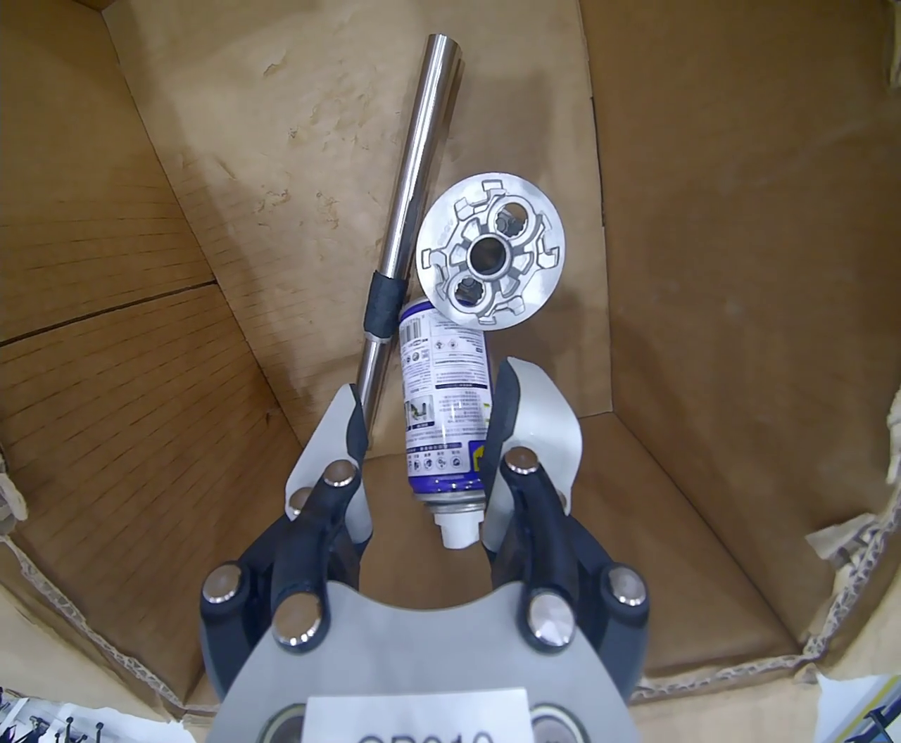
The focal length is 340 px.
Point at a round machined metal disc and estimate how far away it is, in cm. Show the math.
Location: (489, 246)
Edges: (474, 327), (506, 174)
Apparent span = sqrt((506 - 474)^2 + (327 - 174)^2) = 156 px
Real span: about 6.0 cm
Depth = focal length * real span / apparent span = 340 * 6.0 / 156 = 13.1 cm
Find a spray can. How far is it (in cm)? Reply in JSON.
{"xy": [442, 357], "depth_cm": 15.4}
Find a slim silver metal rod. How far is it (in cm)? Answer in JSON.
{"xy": [442, 53], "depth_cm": 14.0}
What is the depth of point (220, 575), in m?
0.07
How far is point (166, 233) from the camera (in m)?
0.17
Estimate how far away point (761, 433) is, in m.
0.09
